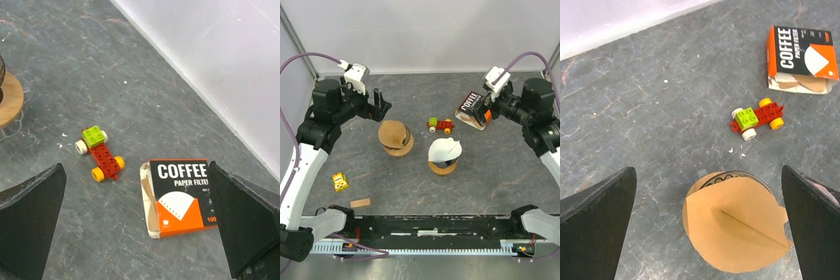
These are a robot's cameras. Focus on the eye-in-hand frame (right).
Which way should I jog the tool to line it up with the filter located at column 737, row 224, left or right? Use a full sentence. The side of the gripper that the filter located at column 737, row 224 is on is the right.
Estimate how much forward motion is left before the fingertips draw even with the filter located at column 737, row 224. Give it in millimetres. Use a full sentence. For the fingertips to be even with the filter located at column 737, row 224, the arm must advance 43 millimetres.
